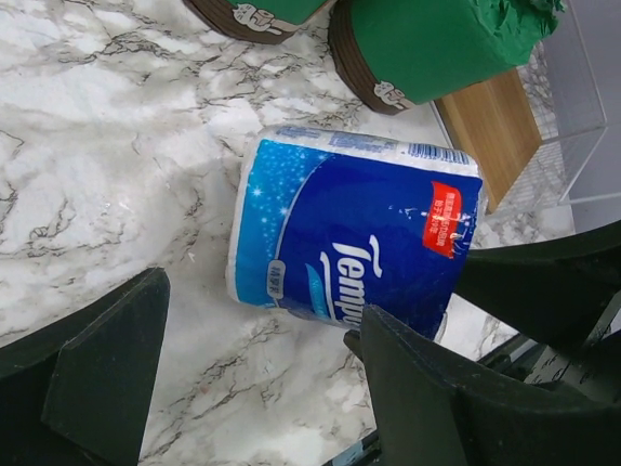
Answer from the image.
**If crop_x is updated from the marble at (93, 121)'s center x to the specked roll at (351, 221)'s center x, does the crop move toward the right or left?**
right

**If the box drawn around the specked roll is expanded until it covers the marble too, which vertical edge of the box stays where it was, the left or right one?**
right

